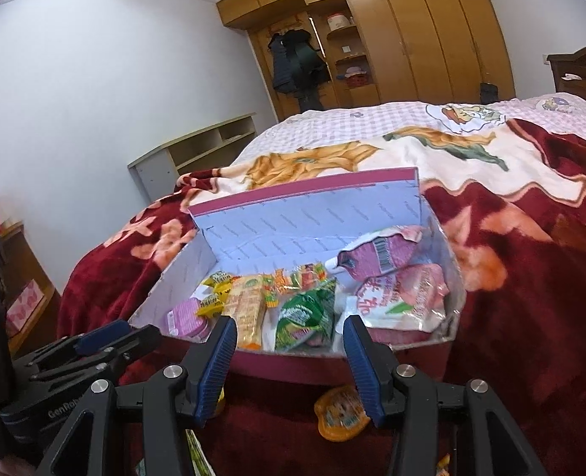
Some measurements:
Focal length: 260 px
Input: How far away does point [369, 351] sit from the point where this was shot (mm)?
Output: about 85 millimeters
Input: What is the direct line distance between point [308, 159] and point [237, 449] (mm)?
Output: about 659 millimeters
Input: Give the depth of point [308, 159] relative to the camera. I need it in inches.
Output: about 26.7 inches
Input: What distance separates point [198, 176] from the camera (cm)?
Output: about 73.9 centimeters
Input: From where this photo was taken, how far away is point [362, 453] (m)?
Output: about 0.109 meters
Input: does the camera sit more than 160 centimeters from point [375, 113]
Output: no
